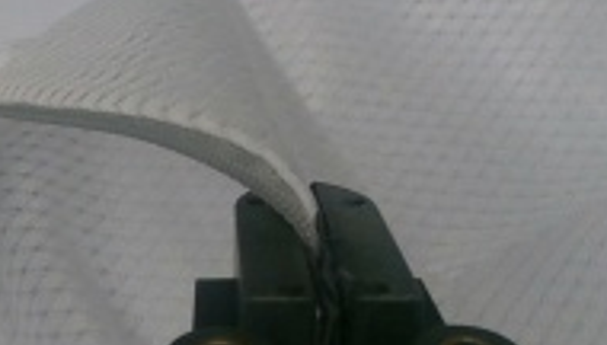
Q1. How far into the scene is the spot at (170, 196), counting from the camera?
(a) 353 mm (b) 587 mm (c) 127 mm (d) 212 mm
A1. d

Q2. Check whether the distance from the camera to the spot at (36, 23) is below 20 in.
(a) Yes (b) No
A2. a

